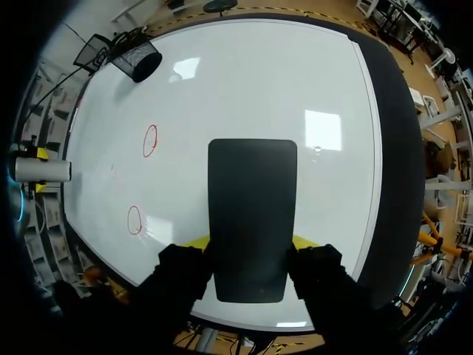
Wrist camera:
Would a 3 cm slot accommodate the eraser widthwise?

No.

